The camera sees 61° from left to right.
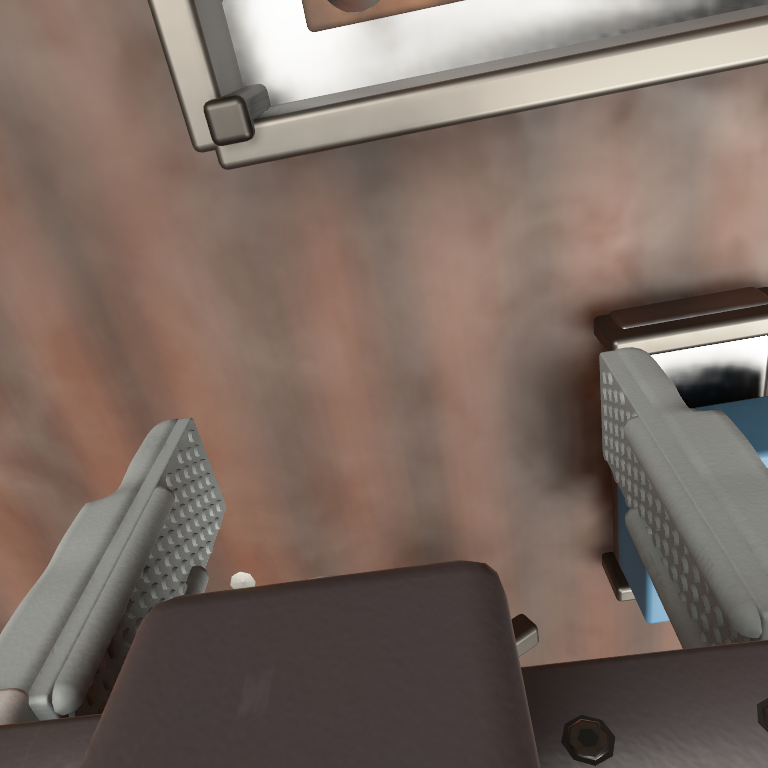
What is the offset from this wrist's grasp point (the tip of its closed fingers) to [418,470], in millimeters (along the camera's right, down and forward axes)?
(10, 22, 99)

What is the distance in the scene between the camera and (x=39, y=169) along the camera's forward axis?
0.201 metres

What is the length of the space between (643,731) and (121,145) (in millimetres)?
201

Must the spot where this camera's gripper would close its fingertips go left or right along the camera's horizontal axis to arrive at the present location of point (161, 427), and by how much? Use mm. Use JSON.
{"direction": "left", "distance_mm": 55}

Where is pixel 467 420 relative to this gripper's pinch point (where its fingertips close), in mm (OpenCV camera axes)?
(28, 2, 89)

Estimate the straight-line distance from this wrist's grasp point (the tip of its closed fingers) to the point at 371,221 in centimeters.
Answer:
8.3

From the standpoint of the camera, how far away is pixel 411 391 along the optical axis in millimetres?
240

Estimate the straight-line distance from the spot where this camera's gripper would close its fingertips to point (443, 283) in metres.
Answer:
0.079

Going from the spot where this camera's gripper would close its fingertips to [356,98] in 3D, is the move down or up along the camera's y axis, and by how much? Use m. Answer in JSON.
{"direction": "up", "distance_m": 0.078}

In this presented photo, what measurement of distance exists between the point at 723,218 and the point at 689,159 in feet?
0.078

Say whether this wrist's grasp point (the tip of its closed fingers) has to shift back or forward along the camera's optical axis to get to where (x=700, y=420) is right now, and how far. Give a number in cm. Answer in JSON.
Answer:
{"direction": "back", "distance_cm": 4.2}

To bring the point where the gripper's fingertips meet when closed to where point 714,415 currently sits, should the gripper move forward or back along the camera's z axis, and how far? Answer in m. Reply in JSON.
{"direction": "back", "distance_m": 0.041}

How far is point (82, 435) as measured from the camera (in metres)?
0.247

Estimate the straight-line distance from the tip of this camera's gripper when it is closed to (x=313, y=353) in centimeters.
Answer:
8.3

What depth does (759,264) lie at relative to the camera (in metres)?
0.219

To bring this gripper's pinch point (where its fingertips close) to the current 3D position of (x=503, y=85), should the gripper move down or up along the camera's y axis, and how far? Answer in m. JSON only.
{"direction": "up", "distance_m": 0.080}

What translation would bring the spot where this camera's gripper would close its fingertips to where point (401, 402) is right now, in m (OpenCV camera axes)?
(0.003, -0.005, 0.084)

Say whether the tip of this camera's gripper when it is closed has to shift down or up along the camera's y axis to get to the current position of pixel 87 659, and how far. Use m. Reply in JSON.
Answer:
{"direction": "down", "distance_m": 0.029}

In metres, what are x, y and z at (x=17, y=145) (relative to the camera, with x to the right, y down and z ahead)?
(-0.110, -0.072, 0.198)

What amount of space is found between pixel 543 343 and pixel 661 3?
0.347 feet
